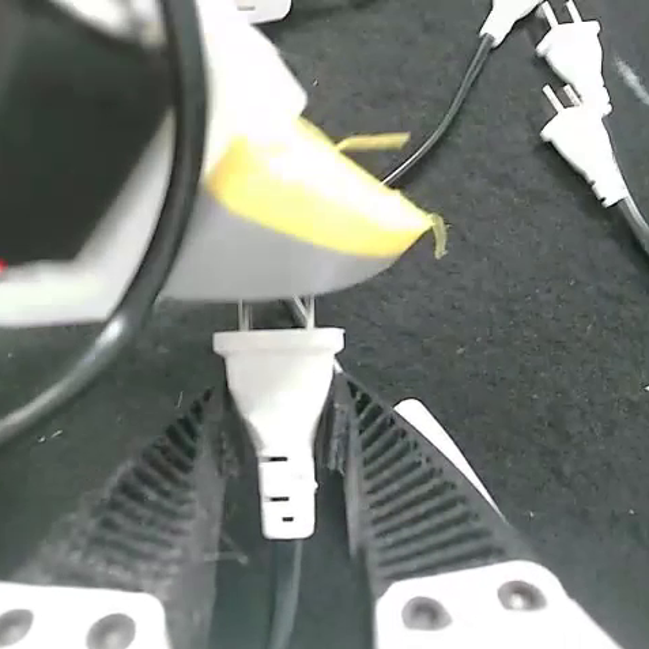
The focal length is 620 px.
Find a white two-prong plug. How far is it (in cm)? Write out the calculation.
Pixel: (276, 433)
Endpoints: (278, 329), (278, 539)
Size in the image = 539 − 329 = 210 px
Real size ≈ 4.1 cm
Distance = focal length × real size / size in the image = 620 × 4.1 / 210 = 12.1 cm
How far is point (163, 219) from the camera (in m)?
0.07
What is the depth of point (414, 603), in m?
0.07
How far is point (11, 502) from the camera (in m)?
0.17
